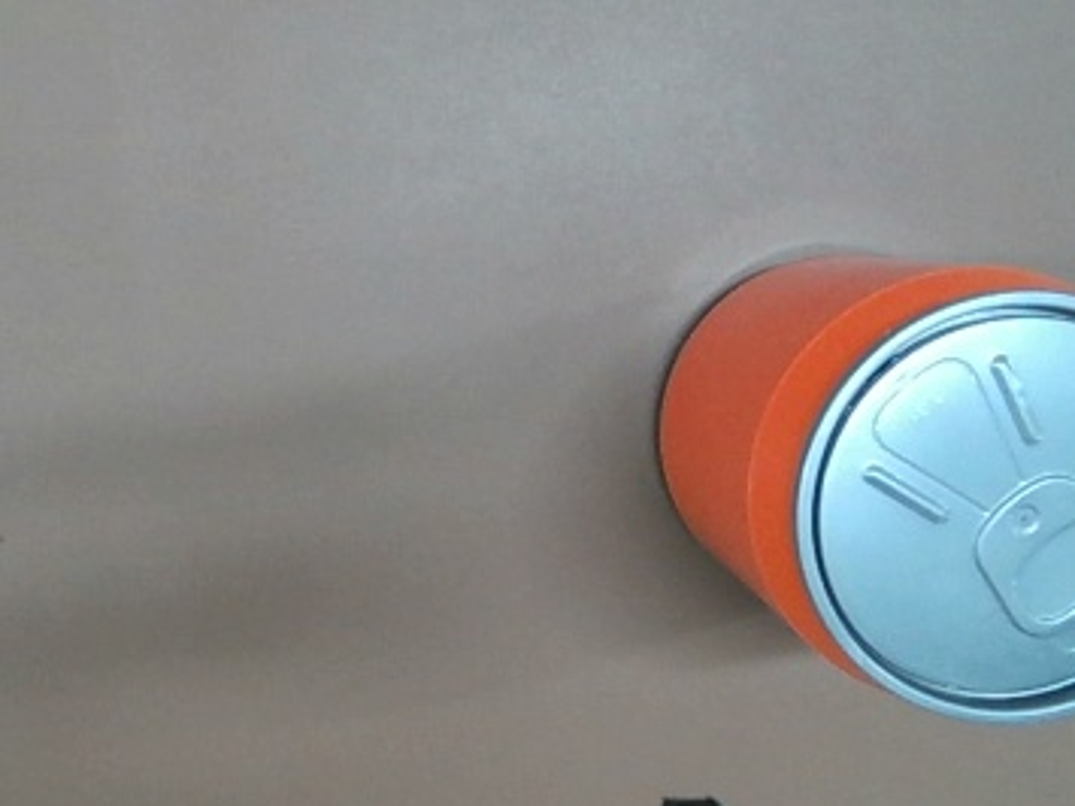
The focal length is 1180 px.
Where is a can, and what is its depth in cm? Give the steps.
Location: (964, 471)
Edges: (849, 671), (1045, 278)
Size in the image = sqrt((1045 - 849)^2 + (671 - 278)^2) = 439 px
Physical size ≈ 16.4 cm
Depth = focal length * physical size / size in the image = 1180 * 16.4 / 439 = 44.1 cm
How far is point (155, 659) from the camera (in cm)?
66.1
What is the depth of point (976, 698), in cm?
44.8
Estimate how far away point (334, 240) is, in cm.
62.5
